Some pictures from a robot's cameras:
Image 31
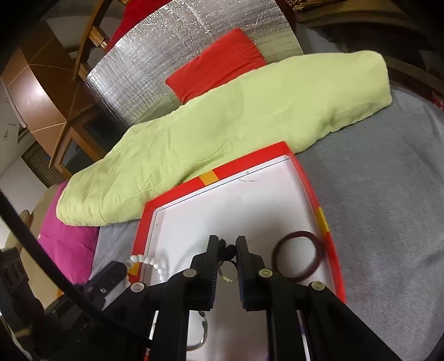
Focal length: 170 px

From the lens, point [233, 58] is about 0.505 m away.
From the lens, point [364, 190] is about 0.143 m away.
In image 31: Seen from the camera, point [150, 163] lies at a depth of 0.276 m.
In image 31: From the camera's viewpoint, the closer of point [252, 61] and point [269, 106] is point [269, 106].
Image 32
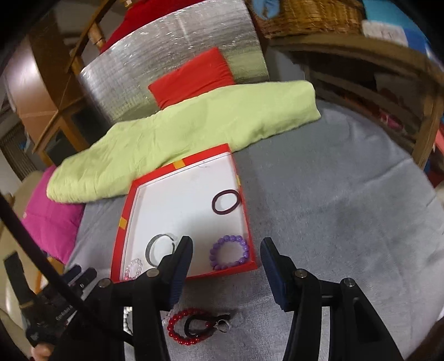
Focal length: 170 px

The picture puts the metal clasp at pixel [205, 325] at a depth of 0.173 m.
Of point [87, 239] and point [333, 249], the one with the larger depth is point [87, 239].
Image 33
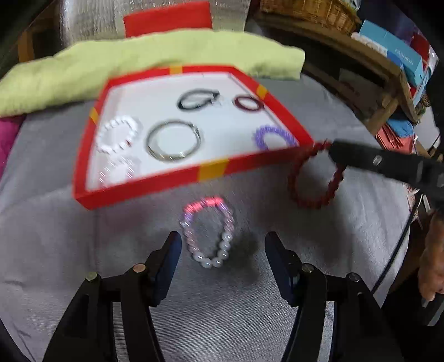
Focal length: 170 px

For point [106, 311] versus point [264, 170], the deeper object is point [264, 170].
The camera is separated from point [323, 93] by 0.395 m.
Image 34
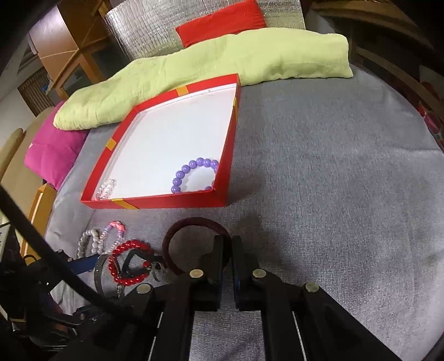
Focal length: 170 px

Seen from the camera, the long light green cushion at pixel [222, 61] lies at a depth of 0.283 m.
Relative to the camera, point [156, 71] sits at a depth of 0.298 m.
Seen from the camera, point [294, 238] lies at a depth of 0.128 m.
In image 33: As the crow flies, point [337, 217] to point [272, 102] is 0.192 m.
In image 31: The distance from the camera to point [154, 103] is 0.727 m.
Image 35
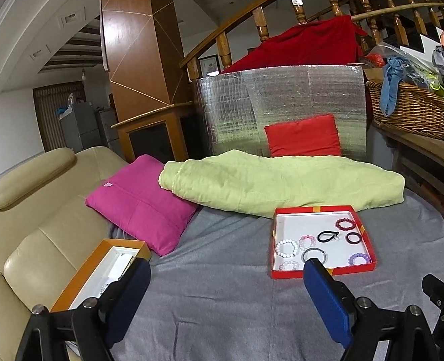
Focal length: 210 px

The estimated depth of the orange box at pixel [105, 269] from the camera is 0.543 m.
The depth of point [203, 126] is 1.246 m.
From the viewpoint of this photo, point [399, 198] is 0.548 m away.
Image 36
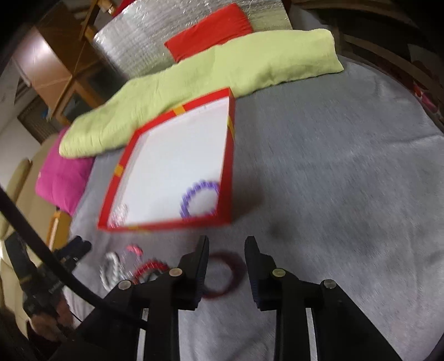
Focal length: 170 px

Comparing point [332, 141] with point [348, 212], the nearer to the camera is point [348, 212].
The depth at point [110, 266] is 0.226 m.
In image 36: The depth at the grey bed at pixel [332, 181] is 0.154 m.
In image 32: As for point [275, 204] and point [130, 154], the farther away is point [130, 154].
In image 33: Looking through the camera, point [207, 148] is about 0.186 m away.
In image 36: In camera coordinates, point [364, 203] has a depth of 0.127 m.
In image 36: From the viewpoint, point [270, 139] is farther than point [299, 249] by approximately 0.080 m.
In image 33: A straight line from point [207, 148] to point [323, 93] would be 0.468 m long.
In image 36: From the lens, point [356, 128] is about 0.168 m away.
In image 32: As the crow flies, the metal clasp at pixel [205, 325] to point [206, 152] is 0.334 m.
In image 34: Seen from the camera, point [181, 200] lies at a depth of 0.159 m.
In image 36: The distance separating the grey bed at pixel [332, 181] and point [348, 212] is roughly 0.039 m.
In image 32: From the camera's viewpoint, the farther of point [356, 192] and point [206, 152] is point [206, 152].
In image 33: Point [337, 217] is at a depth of 0.163 m.
